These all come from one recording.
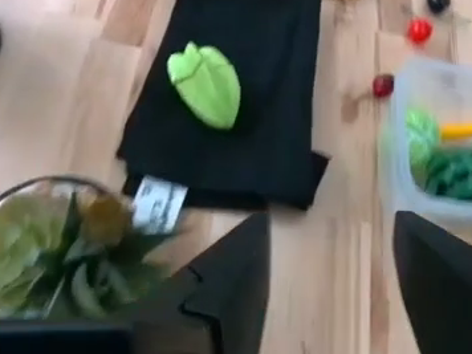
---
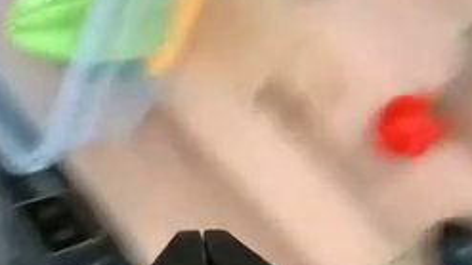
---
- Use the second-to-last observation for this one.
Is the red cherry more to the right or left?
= right
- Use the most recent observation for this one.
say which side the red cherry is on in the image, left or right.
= right
